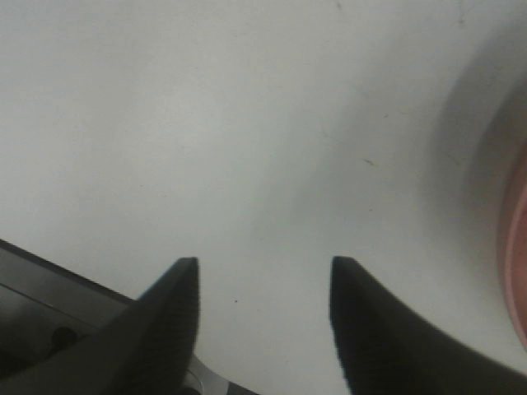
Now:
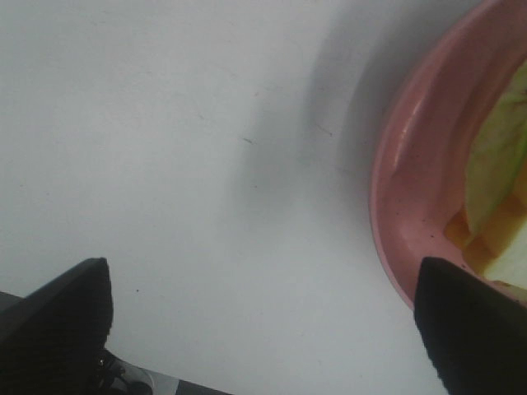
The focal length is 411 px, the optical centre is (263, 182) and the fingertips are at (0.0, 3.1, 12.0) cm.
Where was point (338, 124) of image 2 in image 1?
[467, 155]
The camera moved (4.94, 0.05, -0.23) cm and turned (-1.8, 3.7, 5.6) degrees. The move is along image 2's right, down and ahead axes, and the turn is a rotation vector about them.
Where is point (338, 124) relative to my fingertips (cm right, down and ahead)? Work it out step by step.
Same point in image 1: (467, 155)
Lens distortion: small
Corrected for the turn = (467, 155) rotated by (1.8, -3.7, -5.6) degrees = (431, 125)
Parallax in x = 431 - 338 = 93 px
Pixels from centre = 431 - 263 = 168 px
Depth = (focal length · move right - pixels from centre · move ahead) / parallax = (411 · 4.94 - 168 · (-0.23)) / 93 = (2030.34 - (-38.64)) / 93 = 2068.98 / 93 = 22.2 cm
Right of the camera = (x - centre x) · depth / focal length = (338 - 263) · 22.2 / 411 = 4.1 cm
Down from the camera = (y - centre y) · depth / focal length = (124 - 182) · 22.2 / 411 = -3.1 cm
Offset = (right, down, depth) - fingertips = (4.1, -3.1, 22.2) - (0.0, 3.1, 12.0) = (4.1, -6.2, 10.2) cm
Is that point where the fingertips would close? no
